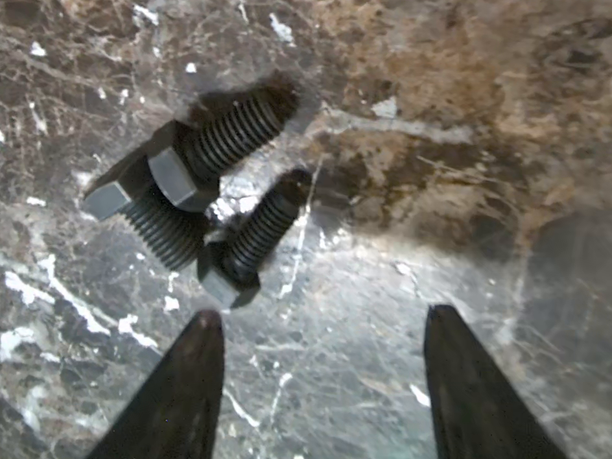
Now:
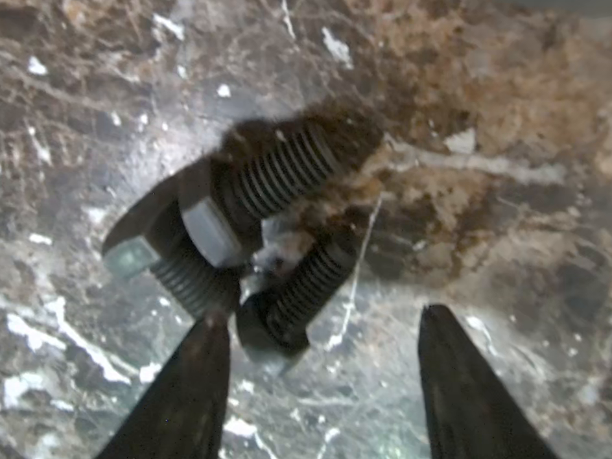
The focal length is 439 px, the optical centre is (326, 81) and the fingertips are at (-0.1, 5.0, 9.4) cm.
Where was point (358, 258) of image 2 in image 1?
[303, 212]
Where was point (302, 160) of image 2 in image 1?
[249, 120]
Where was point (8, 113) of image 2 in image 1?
[13, 90]
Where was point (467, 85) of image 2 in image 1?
[388, 59]
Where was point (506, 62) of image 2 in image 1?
[418, 39]
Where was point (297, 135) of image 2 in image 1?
[247, 100]
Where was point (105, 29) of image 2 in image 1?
[94, 17]
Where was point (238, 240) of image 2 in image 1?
[196, 185]
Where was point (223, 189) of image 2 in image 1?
[185, 145]
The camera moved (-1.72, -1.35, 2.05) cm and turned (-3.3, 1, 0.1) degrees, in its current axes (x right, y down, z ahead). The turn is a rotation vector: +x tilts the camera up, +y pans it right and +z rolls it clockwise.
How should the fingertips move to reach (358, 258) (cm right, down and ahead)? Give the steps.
Same point in image 1: (303, 212)
Lens distortion: small
Without the rotation = (303, 212) rotated by (3.3, -1, -0.1) degrees = (296, 185)
Parallax in y = 185 - 258 = -73 px
Pixels from centre = 185 - 81 = 104 px
Depth = (focal length * move down - pixels from centre * move ahead) / parallax = (439 * (-1.35) - 104 * 2.05) / (-73) = (-592.65 - 213.2) / (-73) = -805.85 / (-73) = 11.0 cm
Right of the camera ~ 0.8 cm
Down from the camera ~ 4.1 cm
From the fingertips = (right, down, depth) - fingertips = (0.8, 4.1, 11.0) - (-0.1, 5.0, 9.4) = (0.9, -0.9, 1.6) cm
Between the fingers? no
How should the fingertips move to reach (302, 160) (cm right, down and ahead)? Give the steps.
Same point in image 1: (249, 120)
Lens distortion: small
Without the rotation = (249, 120) rotated by (3.3, -1, -0.1) degrees = (241, 95)
Parallax in y = 95 - 160 = -65 px
Pixels from centre = 95 - 81 = 14 px
Depth = (focal length * move down - pixels from centre * move ahead) / parallax = (439 * (-1.35) - 14 * 2.05) / (-65) = (-592.65 - 28.7) / (-65) = -621.35 / (-65) = 9.6 cm
Right of the camera = (x - centre x) * depth / focal length = (302 - 326) * 9.6 / 439 = -0.5 cm
Down from the camera = (y - centre y) * depth / focal length = (160 - 81) * 9.6 / 439 = 1.7 cm
From the fingertips = (right, down, depth) - fingertips = (-0.5, 1.7, 9.6) - (-0.1, 5.0, 9.4) = (-0.4, -3.3, 0.2) cm
Between the fingers? no
